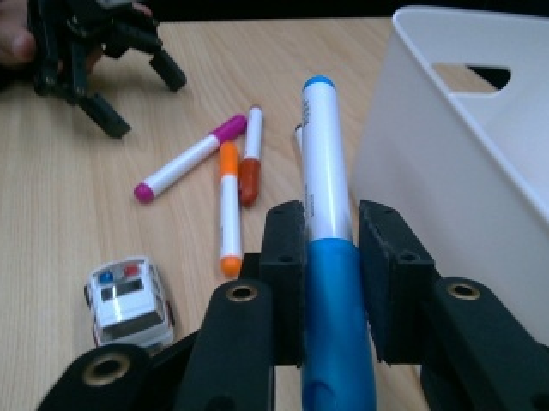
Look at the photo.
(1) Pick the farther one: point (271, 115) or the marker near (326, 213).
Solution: Point (271, 115).
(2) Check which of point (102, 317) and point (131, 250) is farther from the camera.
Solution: Point (131, 250).
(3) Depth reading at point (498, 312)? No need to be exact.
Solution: About 6 cm.
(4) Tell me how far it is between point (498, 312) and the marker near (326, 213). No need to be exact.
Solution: About 7 cm.
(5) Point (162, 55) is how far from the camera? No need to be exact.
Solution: About 38 cm.
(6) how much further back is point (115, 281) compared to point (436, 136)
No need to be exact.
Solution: About 3 cm.
